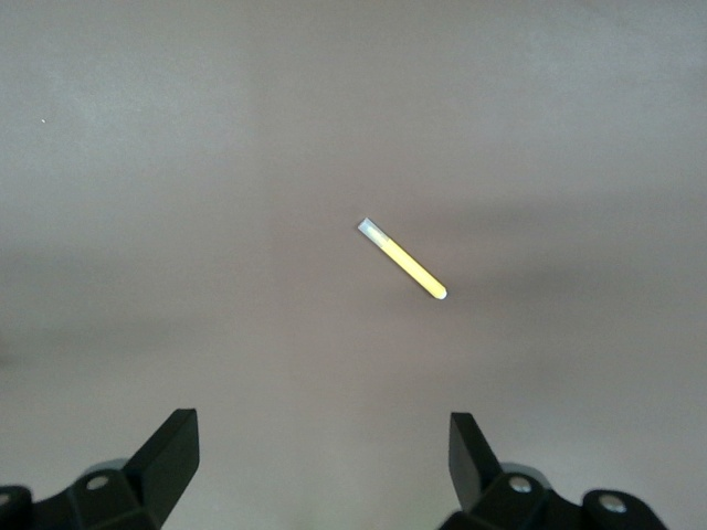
true distance point column 422, row 62 to point column 577, row 94 - 17.4 cm.
point column 248, row 253 z-depth - 48.7 cm.
point column 123, row 234 camera depth - 47.2 cm.
point column 583, row 405 compared to point column 577, row 94, nearer - Point column 577, row 94.
